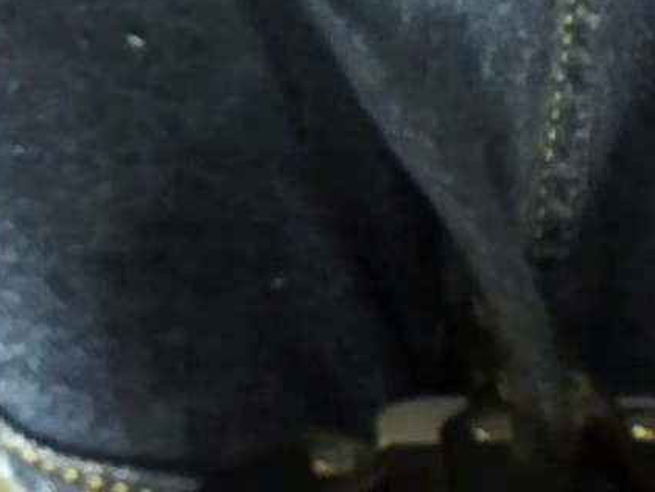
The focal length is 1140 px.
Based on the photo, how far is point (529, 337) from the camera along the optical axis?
147mm

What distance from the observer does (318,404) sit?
162 millimetres

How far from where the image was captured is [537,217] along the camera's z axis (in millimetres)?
170

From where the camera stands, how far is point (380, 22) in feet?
0.521

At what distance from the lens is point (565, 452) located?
5.08 inches

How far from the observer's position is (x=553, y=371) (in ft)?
0.471

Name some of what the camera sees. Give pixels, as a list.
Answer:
- jean jacket [35, 75]
